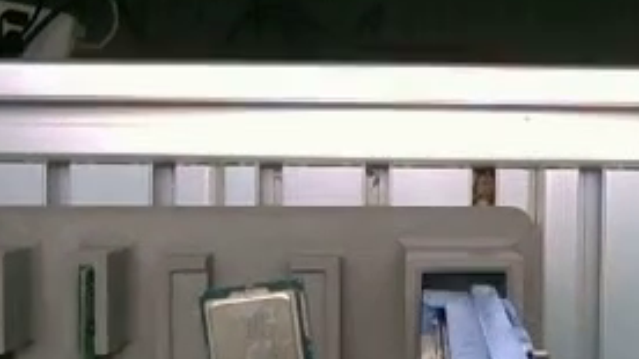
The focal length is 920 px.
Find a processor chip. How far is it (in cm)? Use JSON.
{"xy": [258, 341], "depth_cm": 32.2}
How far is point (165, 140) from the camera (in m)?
0.341
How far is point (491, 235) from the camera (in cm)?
33.5
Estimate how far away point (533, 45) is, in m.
1.156
